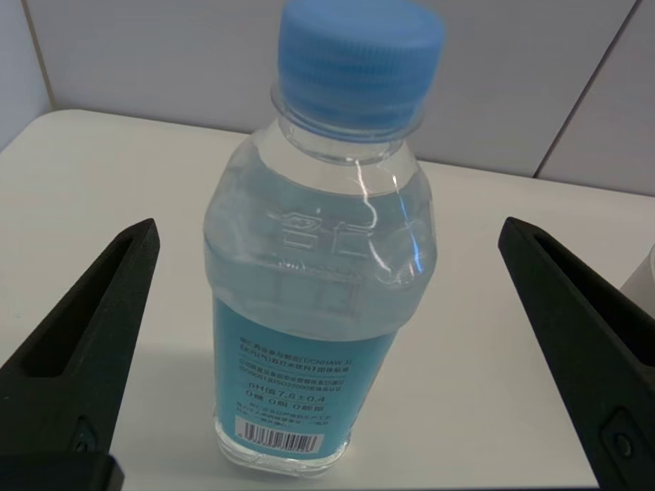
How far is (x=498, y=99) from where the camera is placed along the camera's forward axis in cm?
34.2

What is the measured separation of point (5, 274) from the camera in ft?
0.783

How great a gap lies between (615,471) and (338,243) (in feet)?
0.217

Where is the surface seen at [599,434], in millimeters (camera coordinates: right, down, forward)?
(49, 34, 84)

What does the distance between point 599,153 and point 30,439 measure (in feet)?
1.355

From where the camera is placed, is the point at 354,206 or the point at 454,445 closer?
the point at 354,206

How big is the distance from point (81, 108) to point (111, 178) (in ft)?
0.351

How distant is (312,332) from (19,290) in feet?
0.656

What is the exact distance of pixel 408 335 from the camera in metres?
0.257

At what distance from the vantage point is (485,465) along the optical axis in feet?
0.688

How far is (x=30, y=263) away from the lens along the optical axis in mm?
247

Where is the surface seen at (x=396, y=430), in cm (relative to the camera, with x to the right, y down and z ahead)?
(3.2, 8.8, 21.5)

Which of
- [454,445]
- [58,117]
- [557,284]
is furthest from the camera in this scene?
[58,117]

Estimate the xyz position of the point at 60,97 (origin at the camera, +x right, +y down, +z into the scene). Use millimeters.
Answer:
(-223, -125, 366)

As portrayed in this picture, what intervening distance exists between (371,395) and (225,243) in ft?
0.469

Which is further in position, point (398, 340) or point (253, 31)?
point (253, 31)

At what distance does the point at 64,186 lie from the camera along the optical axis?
300mm

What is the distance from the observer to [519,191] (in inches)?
15.00

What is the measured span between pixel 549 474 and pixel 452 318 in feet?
0.298

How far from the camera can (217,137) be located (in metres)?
0.370

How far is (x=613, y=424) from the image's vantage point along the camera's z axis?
0.081 m

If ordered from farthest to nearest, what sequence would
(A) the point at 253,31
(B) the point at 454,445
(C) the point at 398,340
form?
(A) the point at 253,31 → (C) the point at 398,340 → (B) the point at 454,445

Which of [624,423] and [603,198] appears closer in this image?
[624,423]
